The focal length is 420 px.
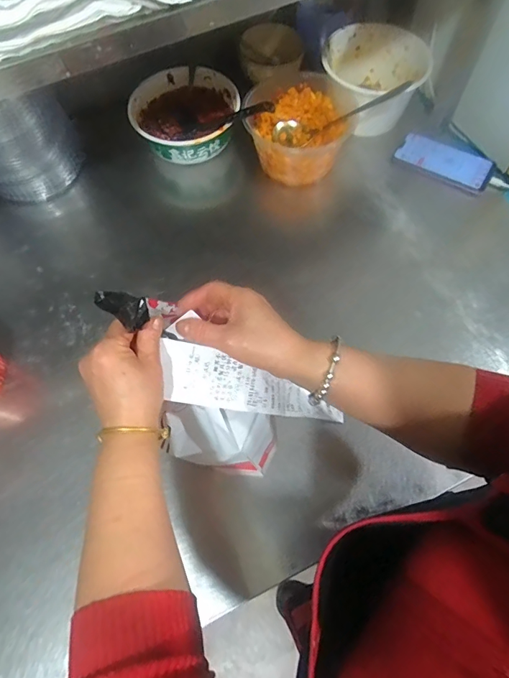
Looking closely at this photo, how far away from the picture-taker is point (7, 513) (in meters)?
0.513

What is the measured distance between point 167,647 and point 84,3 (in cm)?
48.0

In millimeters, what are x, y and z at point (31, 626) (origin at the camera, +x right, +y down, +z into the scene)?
(-243, 313, 461)

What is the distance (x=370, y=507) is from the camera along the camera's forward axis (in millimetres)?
499

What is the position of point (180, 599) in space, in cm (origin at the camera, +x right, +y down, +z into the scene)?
(-4.6, 16.4, 26.7)

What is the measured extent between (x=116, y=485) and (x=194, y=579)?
0.251 metres

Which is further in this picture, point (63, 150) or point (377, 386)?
point (63, 150)

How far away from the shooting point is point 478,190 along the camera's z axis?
0.676 m

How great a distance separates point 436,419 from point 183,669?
0.799 feet

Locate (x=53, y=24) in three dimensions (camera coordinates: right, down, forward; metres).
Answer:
(-0.168, -0.263, 0.354)

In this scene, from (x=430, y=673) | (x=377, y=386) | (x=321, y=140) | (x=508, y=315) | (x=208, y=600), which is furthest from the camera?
(x=321, y=140)

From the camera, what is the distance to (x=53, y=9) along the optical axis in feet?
1.133

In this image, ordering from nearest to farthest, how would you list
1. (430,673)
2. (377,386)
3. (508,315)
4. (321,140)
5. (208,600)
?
(430,673) < (377,386) < (208,600) < (508,315) < (321,140)

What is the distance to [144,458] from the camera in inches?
12.46

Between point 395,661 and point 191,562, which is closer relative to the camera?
point 395,661

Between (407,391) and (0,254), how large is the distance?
0.736 metres

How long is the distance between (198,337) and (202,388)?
5.3 cm

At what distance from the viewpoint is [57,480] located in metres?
0.526

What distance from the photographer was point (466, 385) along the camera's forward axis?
0.343 metres

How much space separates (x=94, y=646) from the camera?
0.777ft

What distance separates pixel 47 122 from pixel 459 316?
68.0 cm

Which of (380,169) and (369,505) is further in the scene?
(380,169)

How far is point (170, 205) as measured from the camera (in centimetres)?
69.9
